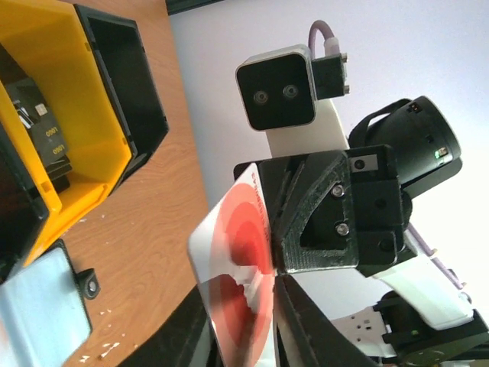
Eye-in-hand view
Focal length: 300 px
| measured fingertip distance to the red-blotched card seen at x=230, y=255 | 2.1 centimeters |
